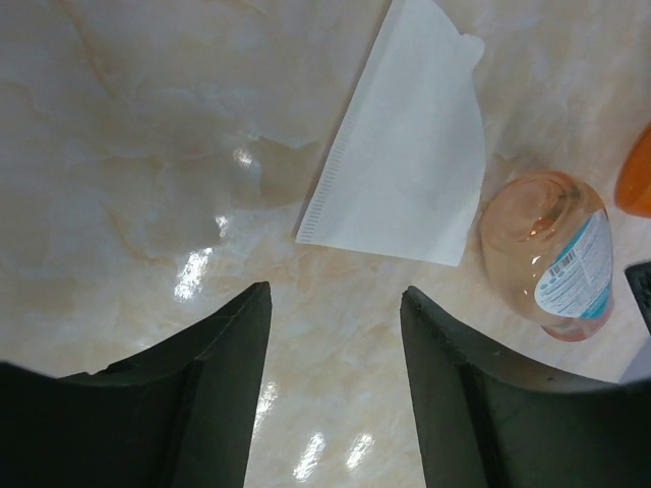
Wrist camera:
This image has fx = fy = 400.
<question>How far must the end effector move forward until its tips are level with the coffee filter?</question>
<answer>78 mm</answer>
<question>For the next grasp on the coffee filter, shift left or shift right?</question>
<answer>right</answer>
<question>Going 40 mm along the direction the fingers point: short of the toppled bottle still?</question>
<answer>yes</answer>
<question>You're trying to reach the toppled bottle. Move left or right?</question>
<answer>right</answer>
